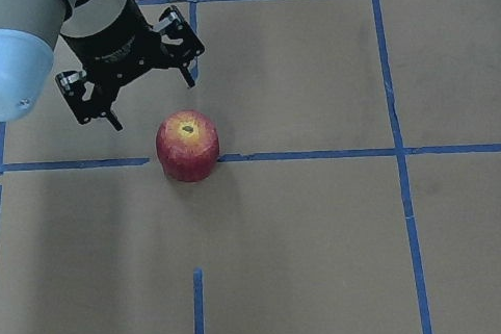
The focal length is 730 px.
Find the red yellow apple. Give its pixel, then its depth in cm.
(187, 140), 83.0 cm
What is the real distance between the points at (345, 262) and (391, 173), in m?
0.125
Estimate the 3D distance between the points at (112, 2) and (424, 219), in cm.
44.9
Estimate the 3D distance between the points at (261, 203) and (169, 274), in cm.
13.7
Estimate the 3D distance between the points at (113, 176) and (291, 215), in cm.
21.7
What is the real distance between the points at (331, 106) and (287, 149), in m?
0.083
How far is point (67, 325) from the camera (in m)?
0.806
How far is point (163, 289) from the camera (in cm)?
82.2
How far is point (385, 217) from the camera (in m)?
0.839
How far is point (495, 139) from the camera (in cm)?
87.2
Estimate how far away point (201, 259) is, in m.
0.830
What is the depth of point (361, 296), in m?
0.802
